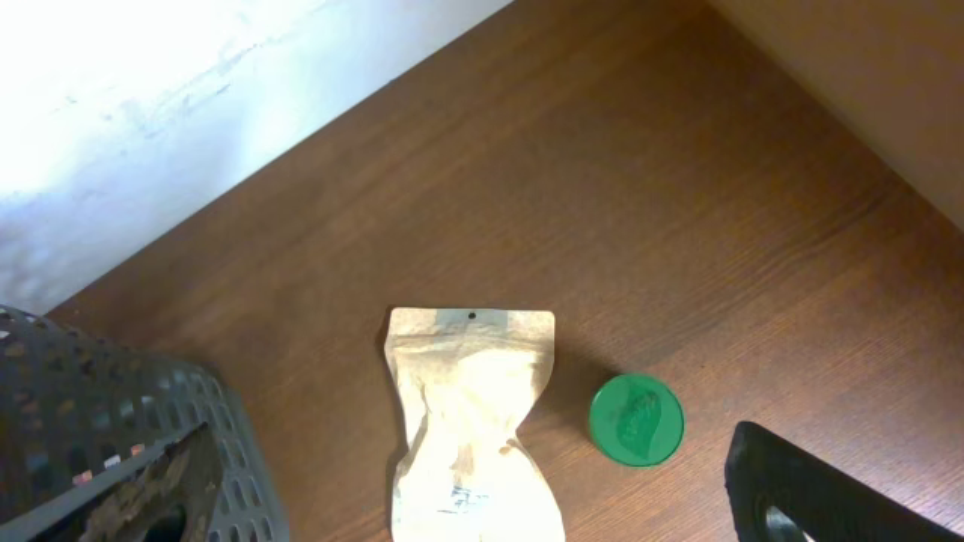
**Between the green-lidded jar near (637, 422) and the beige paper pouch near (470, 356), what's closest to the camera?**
The green-lidded jar.

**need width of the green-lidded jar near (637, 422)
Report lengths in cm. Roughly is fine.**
7 cm.

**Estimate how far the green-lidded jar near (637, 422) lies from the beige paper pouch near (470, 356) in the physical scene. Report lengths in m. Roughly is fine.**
0.15 m.

